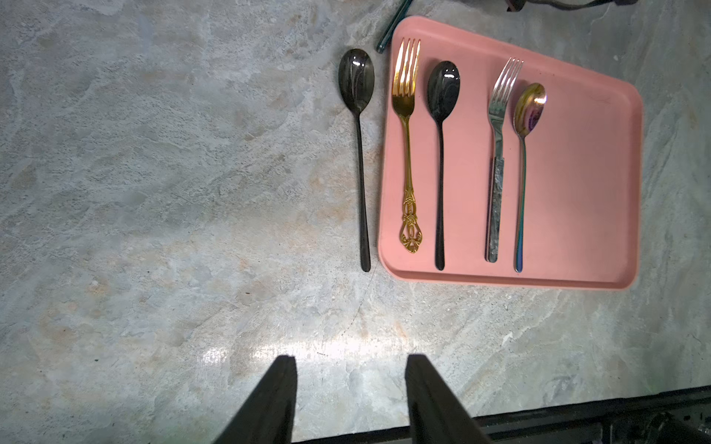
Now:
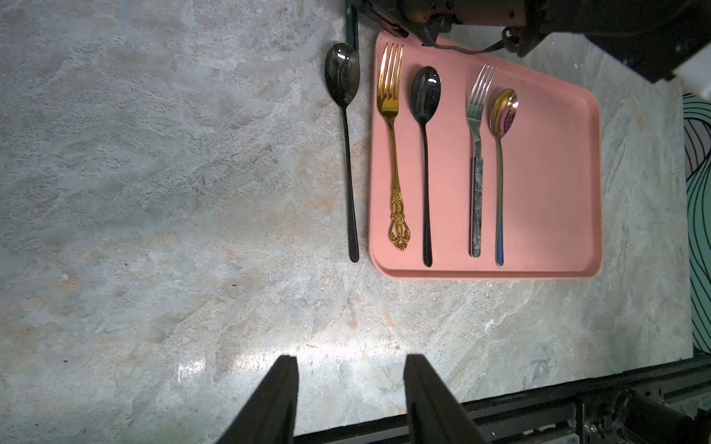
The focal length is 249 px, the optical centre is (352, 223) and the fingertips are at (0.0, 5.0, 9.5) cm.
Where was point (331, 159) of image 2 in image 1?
[343, 168]
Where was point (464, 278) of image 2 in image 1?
[480, 284]
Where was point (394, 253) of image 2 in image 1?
[405, 255]
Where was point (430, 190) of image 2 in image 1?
[444, 191]
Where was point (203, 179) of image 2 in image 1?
[218, 190]
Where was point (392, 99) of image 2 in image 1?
[408, 97]
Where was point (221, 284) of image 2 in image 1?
[235, 292]
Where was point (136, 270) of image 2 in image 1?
[157, 277]
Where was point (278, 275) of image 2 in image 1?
[290, 283]
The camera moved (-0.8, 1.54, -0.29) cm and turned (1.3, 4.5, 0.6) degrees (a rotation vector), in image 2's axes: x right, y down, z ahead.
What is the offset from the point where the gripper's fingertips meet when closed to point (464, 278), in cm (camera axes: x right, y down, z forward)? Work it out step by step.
In image 1: (480, 284)
Lens distortion: small
Without the rotation = (480, 284) rotated by (-1.3, -4.5, -0.6) degrees = (457, 286)
Parallax in y = 286 - 278 = 8 px, too small to triangulate
Depth ≈ 29.8 cm
Right of the camera ≈ 13.5 cm
Down from the camera ≈ 6.2 cm
From the fingertips = (right, down, depth) - fingertips = (13.5, 6.2, 29.8) - (0.0, 5.0, 9.5) = (13.5, 1.2, 20.3) cm
Is that point where the fingertips would close? no
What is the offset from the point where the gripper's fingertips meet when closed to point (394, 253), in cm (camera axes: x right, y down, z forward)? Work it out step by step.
In image 1: (405, 255)
Lens distortion: small
Without the rotation = (405, 255) rotated by (-1.3, -4.5, -0.6) degrees = (385, 260)
Parallax in x = 385 - 394 = -9 px, too small to triangulate
Depth ≈ 28.1 cm
Right of the camera ≈ 4.8 cm
Down from the camera ≈ 3.2 cm
From the fingertips = (right, down, depth) - fingertips = (4.8, 3.2, 28.1) - (0.0, 5.0, 9.5) = (4.8, -1.8, 18.6) cm
Is that point where the fingertips would close? no
